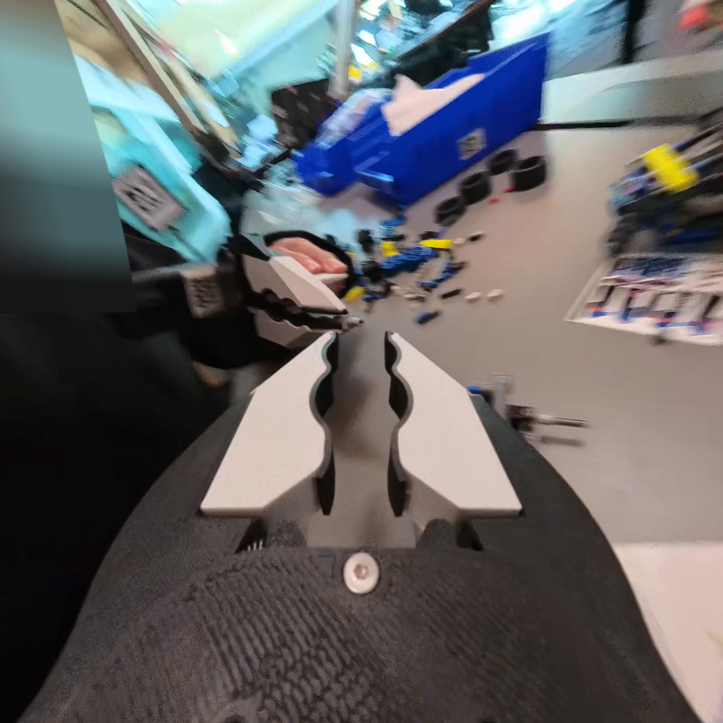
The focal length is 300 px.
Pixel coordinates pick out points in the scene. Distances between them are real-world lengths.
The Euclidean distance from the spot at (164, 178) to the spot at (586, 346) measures 5.90 m.
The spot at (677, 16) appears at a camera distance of 1.69 m.
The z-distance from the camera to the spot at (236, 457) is 0.07 m.
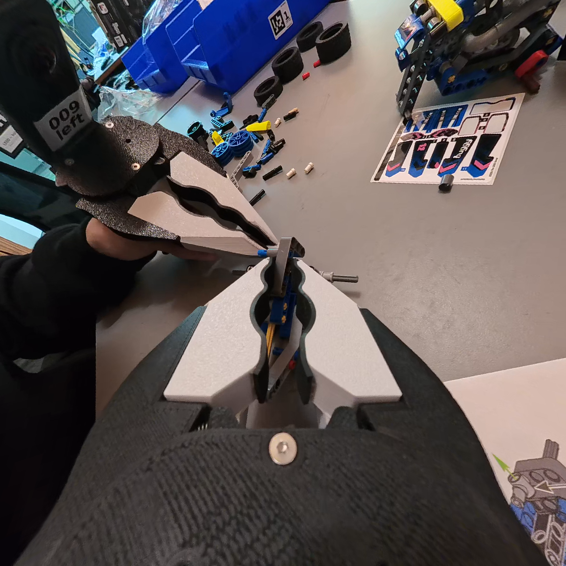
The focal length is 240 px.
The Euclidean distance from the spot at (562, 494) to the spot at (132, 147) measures 0.29 m.
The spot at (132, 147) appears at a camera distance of 0.17 m.
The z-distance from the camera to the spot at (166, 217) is 0.16 m.
